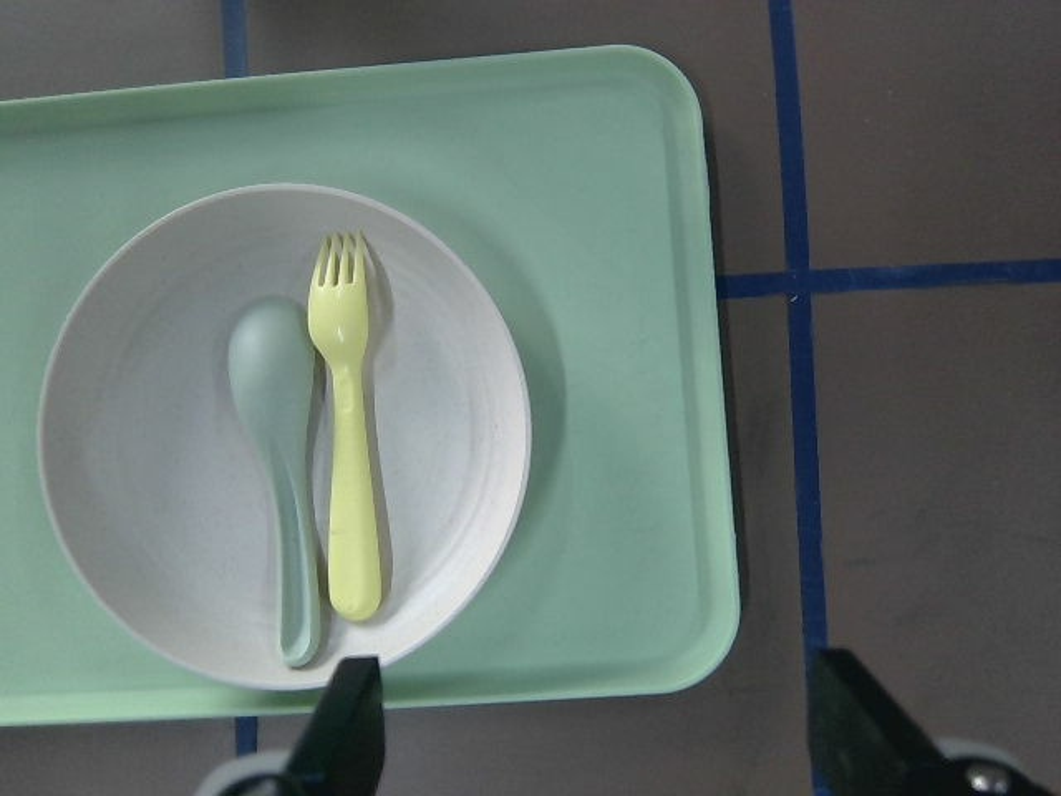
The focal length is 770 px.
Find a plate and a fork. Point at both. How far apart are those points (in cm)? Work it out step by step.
Plate: at (153, 476), depth ≈ 32.8 cm
Fork: at (337, 319), depth ≈ 31.0 cm
Difference across the image ≈ 10.5 cm
Depth difference = 32.8 - 31.0 = 1.8 cm
Distance = √(difference across the image² + depth difference²) = √(10.5² + 1.8²) = 10.7 cm
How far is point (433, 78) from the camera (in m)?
0.330
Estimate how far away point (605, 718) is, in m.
0.322
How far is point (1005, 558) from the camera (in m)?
0.318
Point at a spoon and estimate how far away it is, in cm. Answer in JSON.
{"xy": [271, 349], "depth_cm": 31.1}
